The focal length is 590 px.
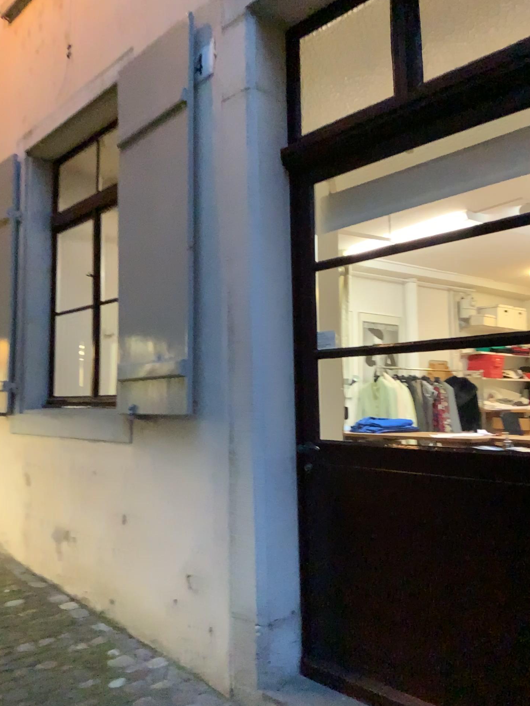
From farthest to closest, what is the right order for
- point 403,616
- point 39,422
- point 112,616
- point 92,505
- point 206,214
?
point 39,422 > point 92,505 > point 112,616 > point 206,214 > point 403,616

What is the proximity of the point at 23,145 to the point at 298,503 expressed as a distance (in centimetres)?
316

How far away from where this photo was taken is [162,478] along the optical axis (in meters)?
2.73

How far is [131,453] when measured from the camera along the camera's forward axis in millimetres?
2931

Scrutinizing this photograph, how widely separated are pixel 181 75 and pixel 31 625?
269cm

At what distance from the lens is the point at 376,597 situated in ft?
6.98

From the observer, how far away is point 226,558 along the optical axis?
7.88 ft

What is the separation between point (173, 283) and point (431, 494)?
137cm

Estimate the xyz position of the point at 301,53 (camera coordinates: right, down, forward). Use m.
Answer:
(0.15, -1.28, 2.51)

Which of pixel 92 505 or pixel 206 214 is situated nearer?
pixel 206 214

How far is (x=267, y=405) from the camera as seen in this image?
2.31 meters

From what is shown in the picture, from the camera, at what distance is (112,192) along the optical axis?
146 inches

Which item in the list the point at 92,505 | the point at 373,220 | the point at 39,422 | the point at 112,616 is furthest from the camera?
the point at 39,422

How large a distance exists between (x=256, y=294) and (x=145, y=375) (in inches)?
28.4

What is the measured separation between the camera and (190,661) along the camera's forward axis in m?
2.51

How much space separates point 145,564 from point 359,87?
2298 mm

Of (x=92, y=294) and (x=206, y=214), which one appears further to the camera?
(x=92, y=294)

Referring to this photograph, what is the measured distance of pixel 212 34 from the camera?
2562 millimetres

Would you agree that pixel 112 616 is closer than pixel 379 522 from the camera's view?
No

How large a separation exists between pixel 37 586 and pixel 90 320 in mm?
1589

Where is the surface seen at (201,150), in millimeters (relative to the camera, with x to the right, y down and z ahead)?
(-276, -874, 2542)

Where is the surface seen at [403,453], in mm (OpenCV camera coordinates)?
(481, 348, 2054)

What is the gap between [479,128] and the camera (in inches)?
77.6
